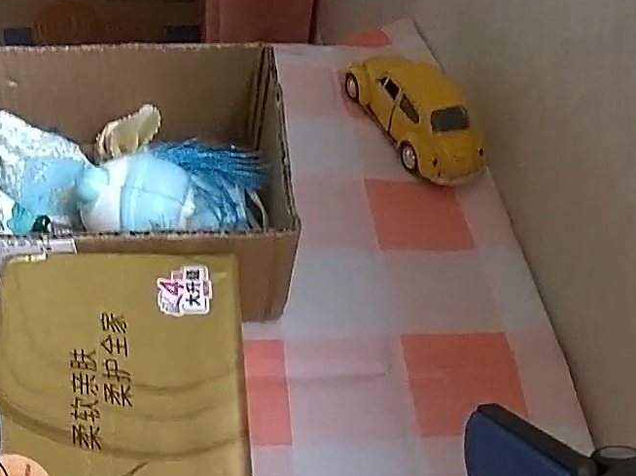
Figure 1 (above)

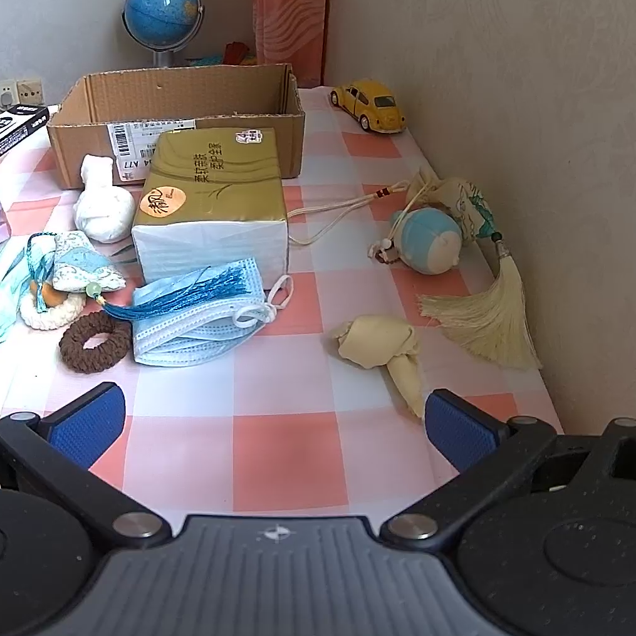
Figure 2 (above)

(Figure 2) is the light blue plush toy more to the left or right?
right
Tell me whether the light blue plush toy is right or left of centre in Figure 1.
left
